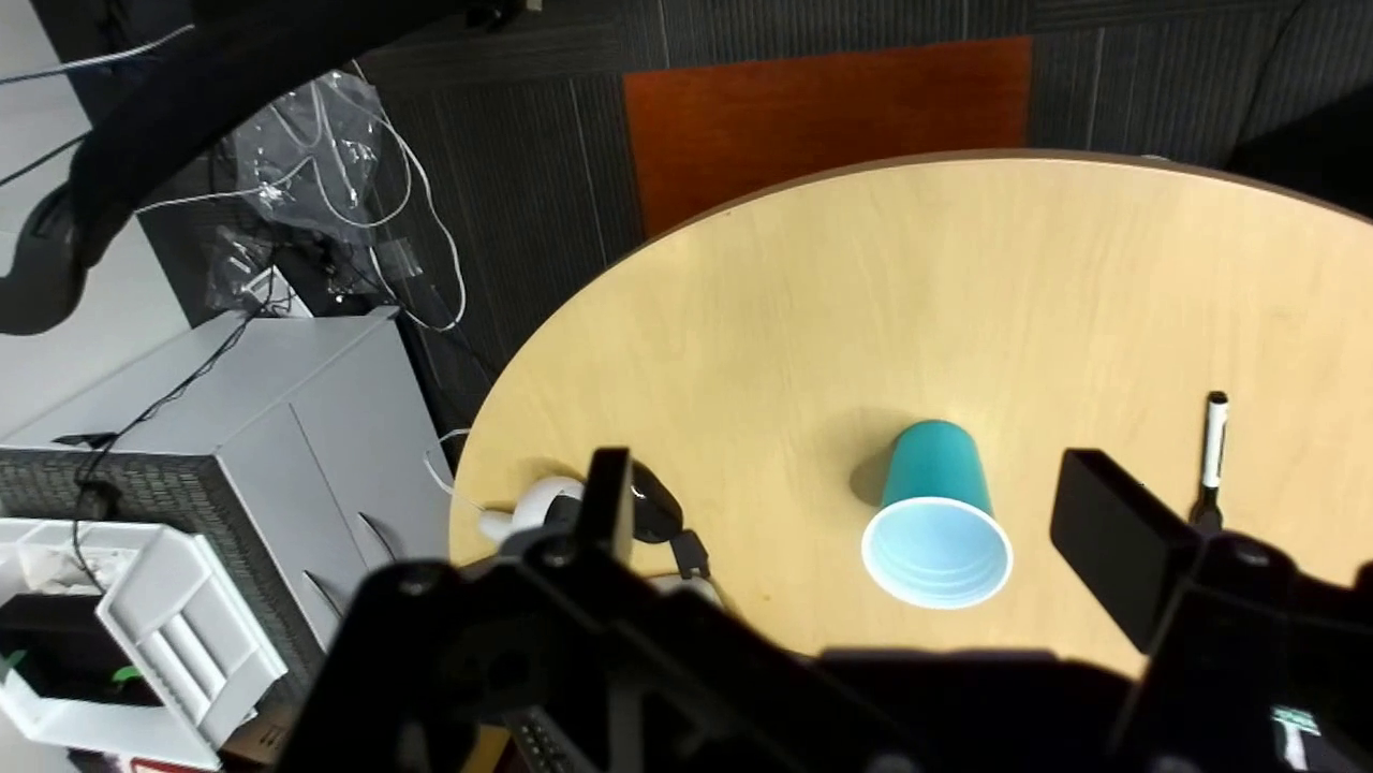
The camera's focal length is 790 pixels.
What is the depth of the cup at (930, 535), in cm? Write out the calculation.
True size ~ 12.6 cm
Edges: (897, 441), (956, 608)
Size in the image = sqrt((956 - 897)**2 + (608 - 441)**2) = 177 px
Depth = focal length * true size / size in the image = 790 * 12.6 / 177 = 56.2 cm
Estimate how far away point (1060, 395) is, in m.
0.574
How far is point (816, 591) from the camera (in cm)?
72.8
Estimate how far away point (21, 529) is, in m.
1.244
